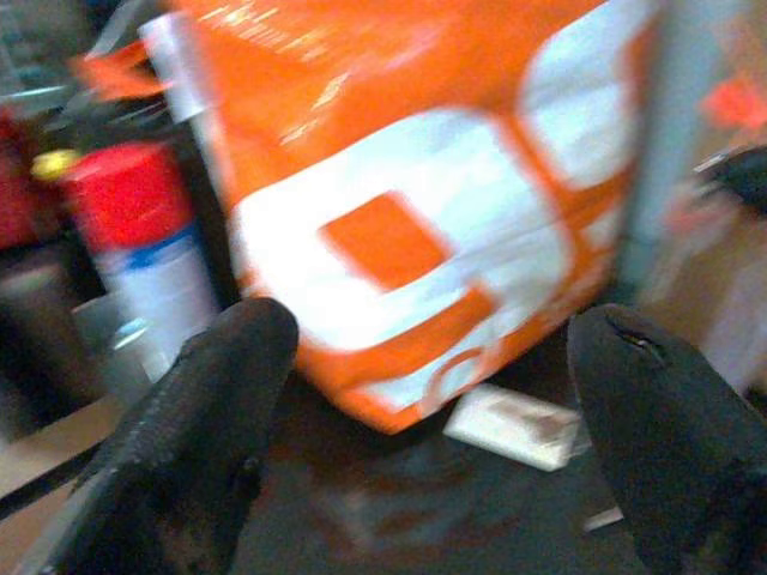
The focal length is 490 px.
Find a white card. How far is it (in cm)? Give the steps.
Pixel: (529, 430)
Opposite edges: (458, 406), (572, 445)
Size in pixels = √((572 − 458)² + (445 − 406)²) = 120 px
Physical size ≈ 8.4 cm
Depth = focal length × physical size ÷ size in pixels = 490 × 8.4 ÷ 120 = 34.3 cm
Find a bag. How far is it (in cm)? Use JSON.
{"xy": [424, 155], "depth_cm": 26.0}
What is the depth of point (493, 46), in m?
0.245
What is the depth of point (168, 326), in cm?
36.3
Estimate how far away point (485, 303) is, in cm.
33.2
